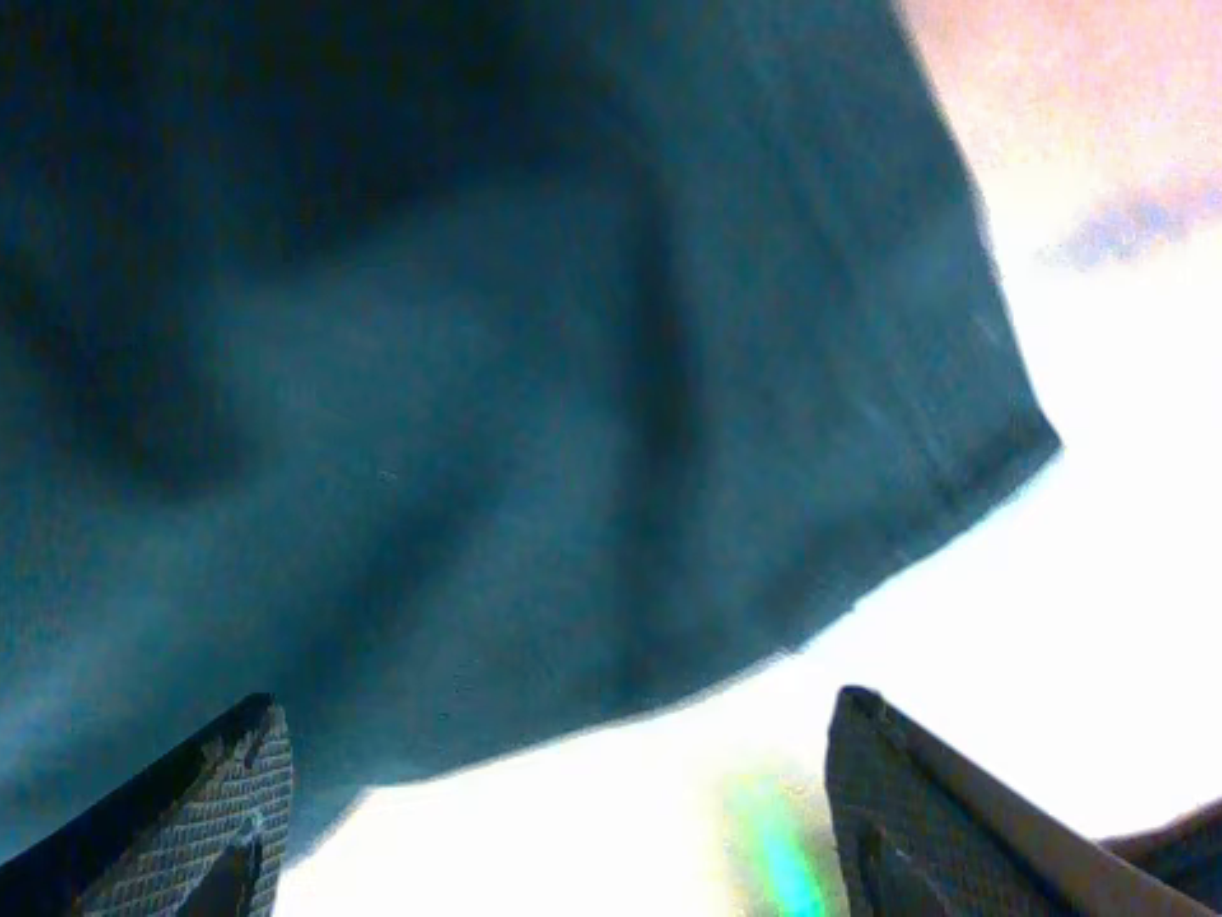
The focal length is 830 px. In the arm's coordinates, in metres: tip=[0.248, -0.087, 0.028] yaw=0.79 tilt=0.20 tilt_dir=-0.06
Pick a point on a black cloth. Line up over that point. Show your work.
Black cloth: pixel (388, 360)
Spot straight below the gripper: (516, 521)
Gap right in the image ~ -0.017 m
Gap up in the image ~ 0.030 m
Image right, in the arm's axes = (cos(yaw), sin(yaw)) = (cos(0.79), sin(0.79)) = (0.704, 0.710)
Image up, in the arm's axes = (-sin(yaw), cos(yaw)) = (-0.710, 0.704)
Move = gap right * image right + gap up * image up = -0.017 * (0.704, 0.710) + 0.030 * (-0.710, 0.704) = (-0.033, 0.009) m
New position = tip + move = (0.248, -0.087) + (-0.033, 0.009) = (0.215, -0.078) m
Length of the move = sqrt((-0.033)**2 + 0.009**2) = 0.034 m
Already lined up (within 0.02 m)? 0.034 >= 0.02, so no
